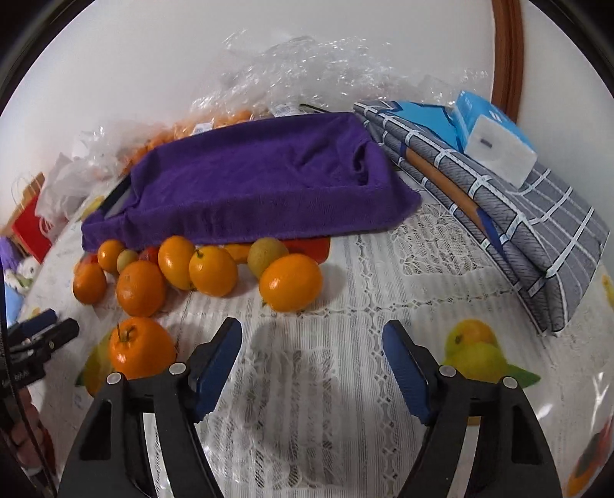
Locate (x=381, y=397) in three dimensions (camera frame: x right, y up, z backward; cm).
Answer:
(3.5, -6.8, -9.9)

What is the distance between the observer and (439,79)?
0.327 m

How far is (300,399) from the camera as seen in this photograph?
10.3cm

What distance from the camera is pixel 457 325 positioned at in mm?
118

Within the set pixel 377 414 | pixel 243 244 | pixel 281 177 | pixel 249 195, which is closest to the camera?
pixel 377 414

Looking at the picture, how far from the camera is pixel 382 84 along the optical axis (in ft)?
1.075

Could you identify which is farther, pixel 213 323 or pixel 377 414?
pixel 213 323

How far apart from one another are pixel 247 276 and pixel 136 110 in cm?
57.6

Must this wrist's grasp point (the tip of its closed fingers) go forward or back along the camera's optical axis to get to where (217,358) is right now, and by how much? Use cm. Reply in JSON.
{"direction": "back", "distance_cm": 5.1}

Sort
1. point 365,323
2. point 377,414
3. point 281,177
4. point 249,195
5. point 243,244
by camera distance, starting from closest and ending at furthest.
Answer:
point 377,414
point 365,323
point 249,195
point 243,244
point 281,177

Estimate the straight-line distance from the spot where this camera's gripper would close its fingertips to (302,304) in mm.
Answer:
14

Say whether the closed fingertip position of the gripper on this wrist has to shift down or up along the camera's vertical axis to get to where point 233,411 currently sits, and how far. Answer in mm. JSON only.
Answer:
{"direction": "down", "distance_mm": 41}

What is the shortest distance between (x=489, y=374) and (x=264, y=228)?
17.6 centimetres

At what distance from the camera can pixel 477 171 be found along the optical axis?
0.142 m

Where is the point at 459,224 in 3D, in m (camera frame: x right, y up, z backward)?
(0.125, 0.030, -0.169)

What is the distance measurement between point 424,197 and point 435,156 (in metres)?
0.042

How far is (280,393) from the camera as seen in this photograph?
10.6 centimetres

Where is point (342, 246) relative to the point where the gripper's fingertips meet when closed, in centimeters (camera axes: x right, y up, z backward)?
(2.1, 4.7, -3.8)

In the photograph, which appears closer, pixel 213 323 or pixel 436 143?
pixel 213 323

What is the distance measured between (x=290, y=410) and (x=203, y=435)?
5.1 cm

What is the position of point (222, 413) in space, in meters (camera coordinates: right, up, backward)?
(-0.046, -0.080, -0.098)

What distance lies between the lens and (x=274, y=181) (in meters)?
0.226

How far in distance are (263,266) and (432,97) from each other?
45.3 centimetres

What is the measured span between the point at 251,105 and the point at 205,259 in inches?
14.35

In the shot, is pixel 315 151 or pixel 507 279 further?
pixel 315 151

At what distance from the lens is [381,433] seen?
0.283 ft

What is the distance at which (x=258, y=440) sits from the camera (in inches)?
3.48
